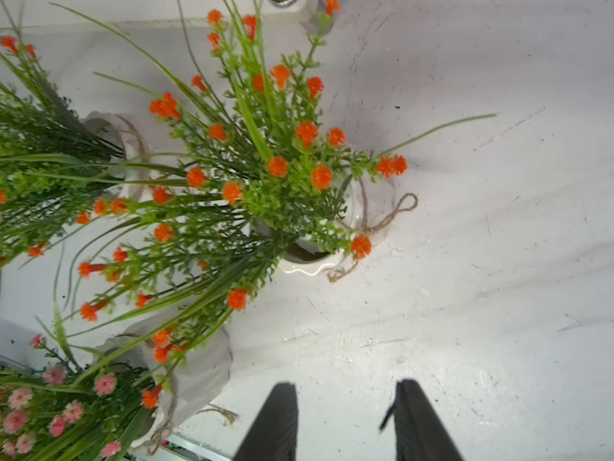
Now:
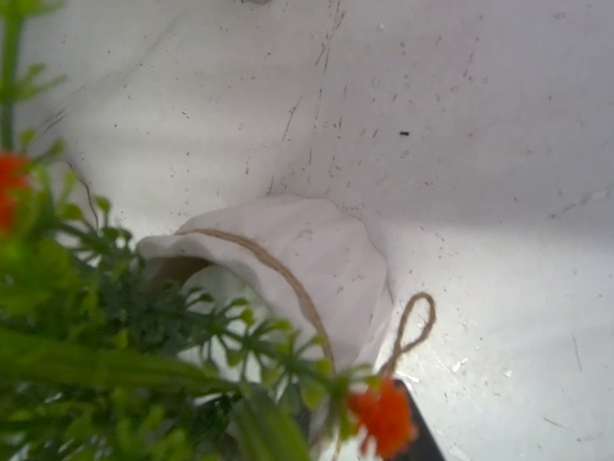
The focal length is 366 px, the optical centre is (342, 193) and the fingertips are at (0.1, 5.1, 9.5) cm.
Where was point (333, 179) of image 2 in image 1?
[357, 133]
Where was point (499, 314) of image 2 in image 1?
[447, 206]
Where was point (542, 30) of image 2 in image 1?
[468, 53]
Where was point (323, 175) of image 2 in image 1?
[351, 131]
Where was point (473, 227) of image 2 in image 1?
[433, 157]
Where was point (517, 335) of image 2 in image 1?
[456, 217]
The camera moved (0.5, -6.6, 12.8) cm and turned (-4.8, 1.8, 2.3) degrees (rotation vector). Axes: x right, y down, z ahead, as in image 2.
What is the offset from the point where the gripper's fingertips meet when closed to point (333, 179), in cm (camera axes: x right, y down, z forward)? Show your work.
Same point in image 1: (357, 133)
Lens distortion: small, but non-square pixels can throw off triangulation
Estimated depth ≈ 17.6 cm
Right of the camera = (x - centre x) × depth / focal length = (333 - 342) × 17.6 / 366 = -0.4 cm
Down from the camera = (y - centre y) × depth / focal length = (179 - 193) × 17.6 / 366 = -0.7 cm
Offset = (right, down, depth) - fingertips = (-0.4, -0.7, 17.6) - (0.1, 5.1, 9.5) = (-0.5, -5.8, 8.1) cm
Is that point where the fingertips would close? no
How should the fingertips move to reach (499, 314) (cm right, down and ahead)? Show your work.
Same point in image 1: (447, 206)
Lens distortion: small
Corrected for the turn = (447, 206) rotated by (4.8, -1.8, -2.3) degrees = (435, 171)
Parallax in y = 171 - 314 = -143 px
Pixels from centre = 171 - 193 = -22 px
Depth = (focal length × move down - pixels from centre × move ahead) / parallax = (366 × (-6.6) - (-22) × 12.8) / (-143) = (-2415.6 - (-281.6)) / (-143) = -2134 / (-143) = 14.9 cm
Right of the camera ≈ 6.4 cm
Down from the camera ≈ 4.6 cm
Offset = (right, down, depth) - fingertips = (6.4, 4.6, 14.9) - (0.1, 5.1, 9.5) = (6.3, -0.5, 5.4) cm
Is that point where the fingertips would close? no
